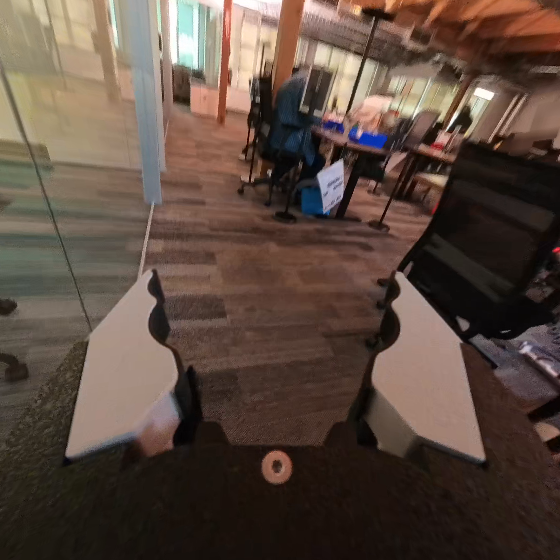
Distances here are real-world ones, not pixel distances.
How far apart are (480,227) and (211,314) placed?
124.1 cm

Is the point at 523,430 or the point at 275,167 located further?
the point at 275,167

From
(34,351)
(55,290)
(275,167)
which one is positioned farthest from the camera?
(275,167)

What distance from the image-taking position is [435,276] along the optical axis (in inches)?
48.06

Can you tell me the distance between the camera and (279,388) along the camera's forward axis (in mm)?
1083

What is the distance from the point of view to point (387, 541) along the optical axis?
0.040m

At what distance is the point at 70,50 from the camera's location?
1936 millimetres

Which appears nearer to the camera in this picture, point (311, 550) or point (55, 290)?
point (311, 550)

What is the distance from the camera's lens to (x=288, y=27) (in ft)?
8.773

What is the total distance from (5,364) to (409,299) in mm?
1372

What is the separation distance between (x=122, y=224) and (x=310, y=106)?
1736 mm

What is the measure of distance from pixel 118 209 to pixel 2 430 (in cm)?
172.9

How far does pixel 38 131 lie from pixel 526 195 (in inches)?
131.40

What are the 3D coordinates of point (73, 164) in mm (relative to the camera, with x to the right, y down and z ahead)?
(-1947, -1079, 2406)

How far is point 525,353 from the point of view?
1.614 metres

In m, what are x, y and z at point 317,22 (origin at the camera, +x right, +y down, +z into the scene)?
(0.658, -4.617, 4.836)

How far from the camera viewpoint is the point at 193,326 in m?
1.258

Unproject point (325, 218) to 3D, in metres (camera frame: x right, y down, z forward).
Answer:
(0.497, -0.668, 2.899)

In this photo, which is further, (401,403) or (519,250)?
(519,250)

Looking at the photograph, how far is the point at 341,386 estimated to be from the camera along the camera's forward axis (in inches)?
45.69

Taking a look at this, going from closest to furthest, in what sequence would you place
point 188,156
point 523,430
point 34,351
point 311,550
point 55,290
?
point 311,550
point 523,430
point 34,351
point 55,290
point 188,156

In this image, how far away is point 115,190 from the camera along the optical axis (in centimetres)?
230.7
